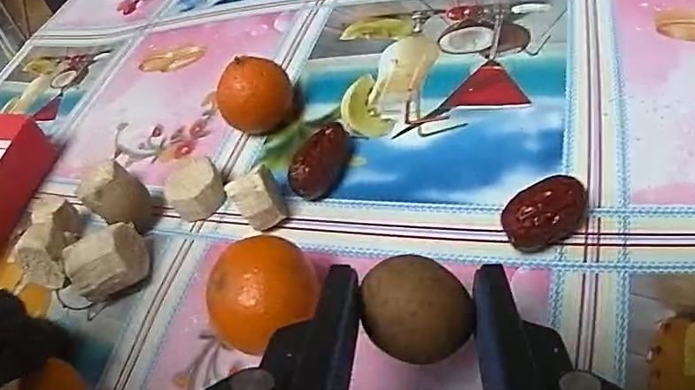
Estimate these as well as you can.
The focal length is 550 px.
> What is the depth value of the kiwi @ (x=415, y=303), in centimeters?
Its depth is about 11.0 cm.
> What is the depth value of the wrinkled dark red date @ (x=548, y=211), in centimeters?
Its depth is about 15.0 cm.
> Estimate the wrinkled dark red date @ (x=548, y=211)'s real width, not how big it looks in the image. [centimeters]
I'd put it at 1.8 cm.
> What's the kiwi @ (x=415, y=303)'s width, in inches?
1.0 in
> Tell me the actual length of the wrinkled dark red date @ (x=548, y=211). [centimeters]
My estimate is 2.6 cm.
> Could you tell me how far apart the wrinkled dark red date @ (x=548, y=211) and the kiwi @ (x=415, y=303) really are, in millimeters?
About 57 mm, straight-line.
